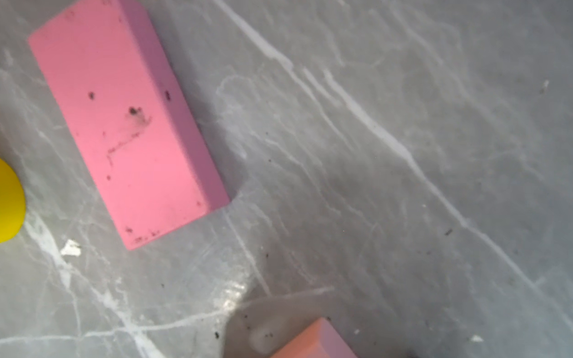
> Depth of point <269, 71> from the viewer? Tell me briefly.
I'd estimate 9.3 cm.
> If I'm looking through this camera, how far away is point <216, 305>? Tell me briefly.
About 10.2 cm from the camera.
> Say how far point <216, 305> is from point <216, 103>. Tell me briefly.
They're about 6.1 cm apart.
